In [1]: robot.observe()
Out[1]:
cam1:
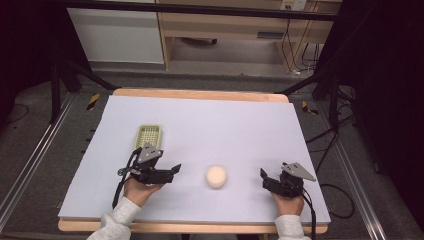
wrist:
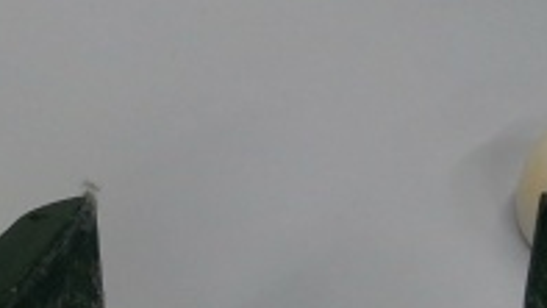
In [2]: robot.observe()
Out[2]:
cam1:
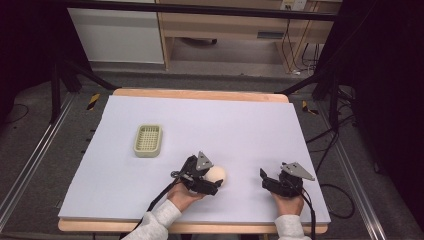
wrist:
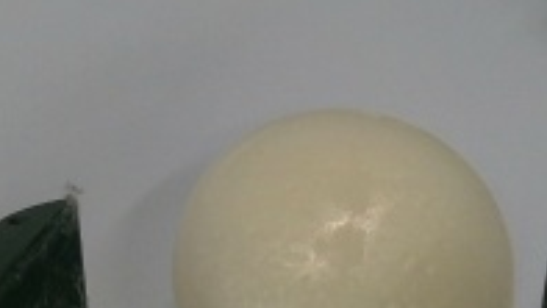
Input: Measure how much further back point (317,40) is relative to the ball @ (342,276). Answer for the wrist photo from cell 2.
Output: Point (317,40) is farther by 8.3 centimeters.
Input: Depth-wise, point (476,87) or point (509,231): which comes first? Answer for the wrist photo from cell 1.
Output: Point (509,231) is nearer the lens.
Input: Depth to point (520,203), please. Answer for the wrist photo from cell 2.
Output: Maybe 15.9 centimeters.
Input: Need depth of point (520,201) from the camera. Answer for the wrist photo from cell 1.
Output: I'd estimate 21.3 centimeters.
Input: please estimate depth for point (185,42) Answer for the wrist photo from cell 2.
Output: Its depth is about 18.7 centimeters.
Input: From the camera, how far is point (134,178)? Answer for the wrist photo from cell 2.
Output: The depth is 15.8 centimeters.
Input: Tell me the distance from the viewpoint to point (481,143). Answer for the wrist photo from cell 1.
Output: About 24.7 centimeters.
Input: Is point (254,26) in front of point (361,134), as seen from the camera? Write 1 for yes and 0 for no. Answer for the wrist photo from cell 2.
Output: 0
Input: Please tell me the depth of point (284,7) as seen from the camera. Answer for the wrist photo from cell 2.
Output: The camera is 19.8 centimeters from point (284,7).
